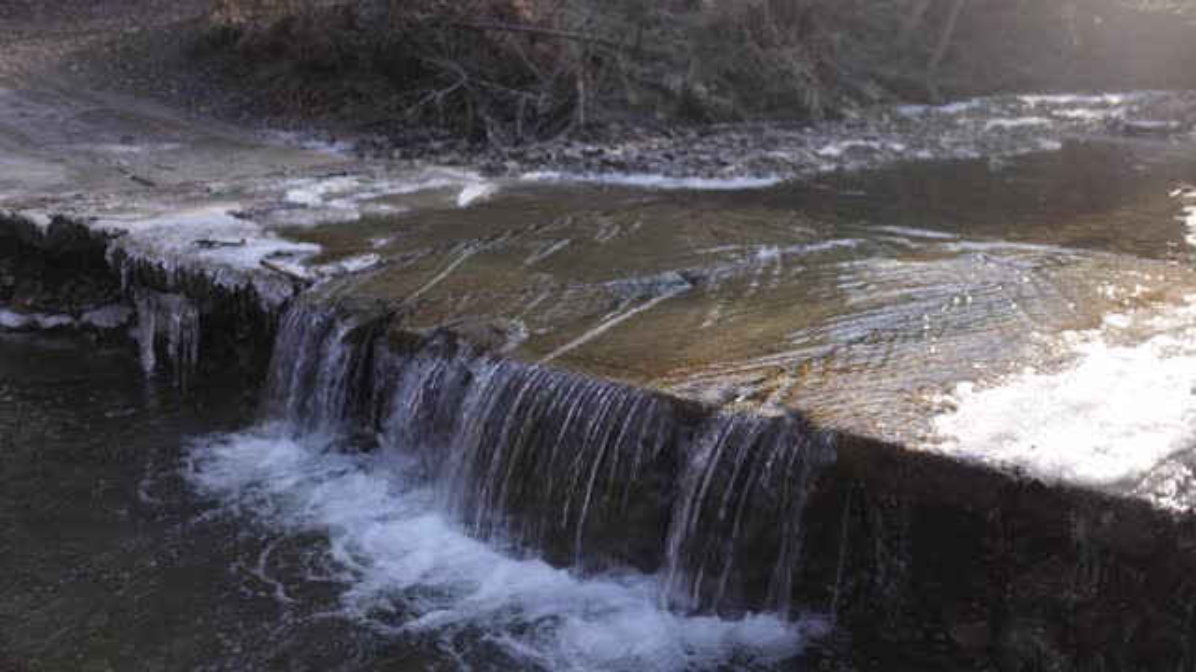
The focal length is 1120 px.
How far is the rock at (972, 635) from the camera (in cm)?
469.9
